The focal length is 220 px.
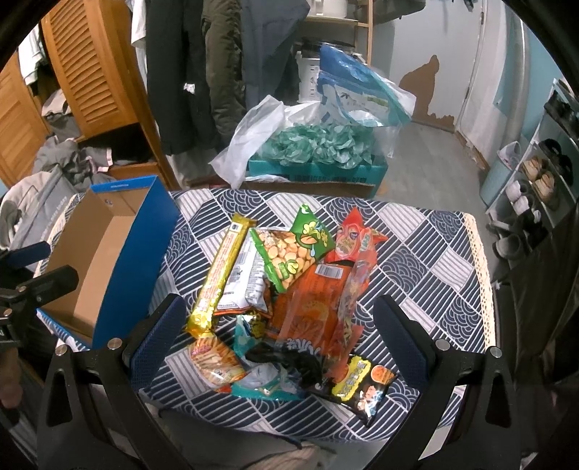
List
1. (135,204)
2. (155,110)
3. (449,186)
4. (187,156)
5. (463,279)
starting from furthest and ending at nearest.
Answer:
(449,186) > (187,156) > (155,110) > (135,204) > (463,279)

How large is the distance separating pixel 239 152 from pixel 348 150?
0.26 m

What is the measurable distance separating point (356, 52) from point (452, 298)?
0.78 m

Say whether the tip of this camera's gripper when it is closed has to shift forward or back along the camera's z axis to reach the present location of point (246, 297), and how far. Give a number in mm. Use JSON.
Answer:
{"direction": "forward", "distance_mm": 127}

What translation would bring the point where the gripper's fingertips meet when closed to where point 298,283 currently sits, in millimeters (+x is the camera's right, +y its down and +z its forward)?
(20, 22, 133)

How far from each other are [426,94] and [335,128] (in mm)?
1351

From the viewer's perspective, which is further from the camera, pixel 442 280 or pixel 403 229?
pixel 403 229

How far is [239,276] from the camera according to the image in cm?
28.3

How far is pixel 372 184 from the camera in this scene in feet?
1.73

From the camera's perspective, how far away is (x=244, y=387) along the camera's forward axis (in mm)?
240

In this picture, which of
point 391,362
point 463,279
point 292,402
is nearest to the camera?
point 292,402

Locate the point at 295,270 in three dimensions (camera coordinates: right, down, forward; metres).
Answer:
(0.017, 0.042, 0.250)

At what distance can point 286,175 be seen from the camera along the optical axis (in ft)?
1.72

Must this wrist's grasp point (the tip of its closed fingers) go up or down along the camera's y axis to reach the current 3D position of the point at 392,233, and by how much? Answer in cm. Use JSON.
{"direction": "up", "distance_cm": 3.8}

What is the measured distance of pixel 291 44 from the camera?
0.39 m

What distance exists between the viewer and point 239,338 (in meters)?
0.27

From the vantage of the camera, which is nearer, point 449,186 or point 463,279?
point 463,279

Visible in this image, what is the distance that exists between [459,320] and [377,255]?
0.20 m

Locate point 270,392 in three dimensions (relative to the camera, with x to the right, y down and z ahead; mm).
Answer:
(-12, 206, 236)

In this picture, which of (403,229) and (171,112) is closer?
(403,229)

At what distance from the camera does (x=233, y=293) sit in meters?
0.27

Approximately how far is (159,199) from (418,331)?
0.40 meters

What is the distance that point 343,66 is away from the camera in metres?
0.32

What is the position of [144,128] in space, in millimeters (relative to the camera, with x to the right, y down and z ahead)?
(-502, -392, 651)

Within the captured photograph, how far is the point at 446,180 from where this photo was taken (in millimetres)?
940

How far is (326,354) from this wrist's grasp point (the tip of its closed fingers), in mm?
142

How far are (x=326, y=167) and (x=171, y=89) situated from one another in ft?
1.53
